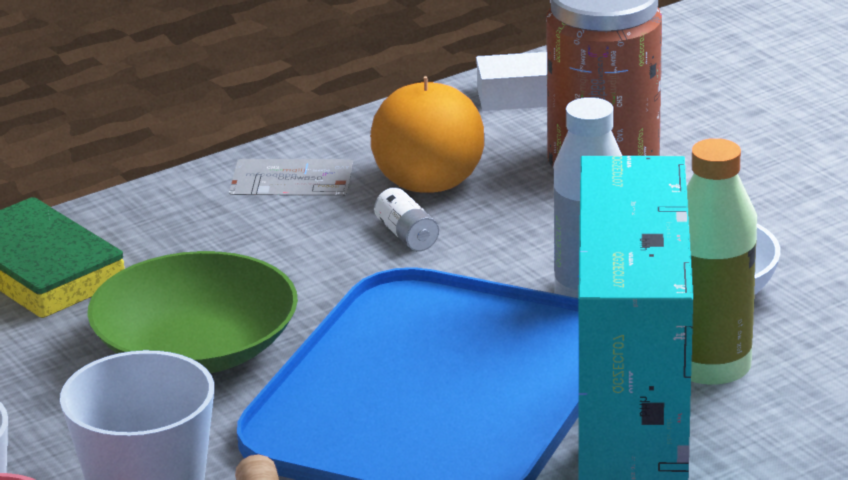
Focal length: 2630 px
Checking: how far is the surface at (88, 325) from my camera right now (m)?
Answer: Approx. 1.75 m.
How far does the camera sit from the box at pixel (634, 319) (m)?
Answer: Approx. 1.38 m.
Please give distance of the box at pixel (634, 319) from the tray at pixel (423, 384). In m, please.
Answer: Approx. 0.32 m.
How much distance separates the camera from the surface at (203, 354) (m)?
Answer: Approx. 1.71 m.
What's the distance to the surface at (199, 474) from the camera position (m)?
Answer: Approx. 1.54 m.
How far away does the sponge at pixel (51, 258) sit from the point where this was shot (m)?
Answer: Approx. 1.78 m.
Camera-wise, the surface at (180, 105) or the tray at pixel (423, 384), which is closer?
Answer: The tray at pixel (423, 384).
